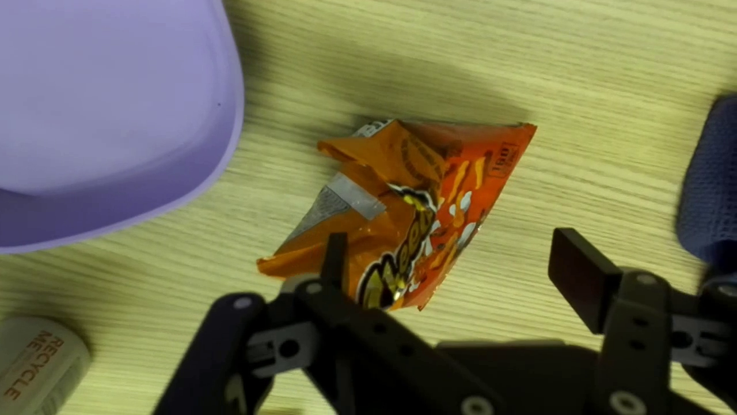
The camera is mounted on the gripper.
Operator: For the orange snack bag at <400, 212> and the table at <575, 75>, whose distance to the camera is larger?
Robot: The table.
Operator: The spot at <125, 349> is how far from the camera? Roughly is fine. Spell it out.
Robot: Two hundred sixty-two millimetres.
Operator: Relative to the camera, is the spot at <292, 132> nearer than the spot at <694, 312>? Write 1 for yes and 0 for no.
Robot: 0
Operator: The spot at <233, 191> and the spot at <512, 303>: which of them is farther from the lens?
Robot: The spot at <512, 303>.
